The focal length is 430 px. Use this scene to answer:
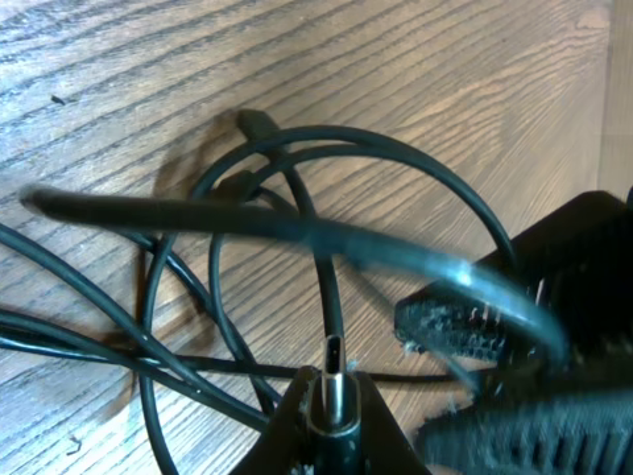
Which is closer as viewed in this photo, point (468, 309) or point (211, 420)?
point (468, 309)

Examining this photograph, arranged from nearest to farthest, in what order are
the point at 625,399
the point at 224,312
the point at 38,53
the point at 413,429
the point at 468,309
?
the point at 625,399
the point at 38,53
the point at 468,309
the point at 224,312
the point at 413,429

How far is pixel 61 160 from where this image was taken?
0.391ft

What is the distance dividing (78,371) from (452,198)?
10.17 inches

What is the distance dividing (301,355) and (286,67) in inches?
5.10

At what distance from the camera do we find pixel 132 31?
0.128 meters

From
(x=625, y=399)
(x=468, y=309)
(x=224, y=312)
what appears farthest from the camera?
(x=224, y=312)

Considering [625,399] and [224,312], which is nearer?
[625,399]

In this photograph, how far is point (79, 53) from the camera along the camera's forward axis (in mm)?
119

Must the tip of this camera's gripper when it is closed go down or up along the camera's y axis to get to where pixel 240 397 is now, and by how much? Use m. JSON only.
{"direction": "down", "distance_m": 0.032}

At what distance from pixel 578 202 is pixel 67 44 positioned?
157mm

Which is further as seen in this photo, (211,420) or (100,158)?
(211,420)

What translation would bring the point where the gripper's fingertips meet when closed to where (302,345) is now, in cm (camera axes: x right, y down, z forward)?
(-1.1, 1.8, 11.1)

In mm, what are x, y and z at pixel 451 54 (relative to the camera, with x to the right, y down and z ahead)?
(90, -121, 279)

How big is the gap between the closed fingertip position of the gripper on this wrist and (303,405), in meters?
0.023

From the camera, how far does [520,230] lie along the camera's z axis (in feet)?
1.488

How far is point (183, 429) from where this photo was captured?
16.2 cm

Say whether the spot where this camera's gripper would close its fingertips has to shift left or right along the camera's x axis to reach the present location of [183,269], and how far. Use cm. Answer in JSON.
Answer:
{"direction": "left", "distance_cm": 5.0}

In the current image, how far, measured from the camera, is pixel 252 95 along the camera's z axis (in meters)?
0.163

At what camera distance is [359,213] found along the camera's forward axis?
0.226 meters

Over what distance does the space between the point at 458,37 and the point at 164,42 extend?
217mm

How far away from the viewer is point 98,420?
13.7 cm

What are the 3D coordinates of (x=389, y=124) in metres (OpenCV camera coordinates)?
(0.041, -0.062, 0.235)

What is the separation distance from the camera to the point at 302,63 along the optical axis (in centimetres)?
18.0

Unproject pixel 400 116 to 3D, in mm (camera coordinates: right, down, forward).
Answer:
(48, -69, 242)

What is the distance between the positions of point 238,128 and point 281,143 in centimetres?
1.7

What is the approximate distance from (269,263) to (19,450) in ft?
0.327
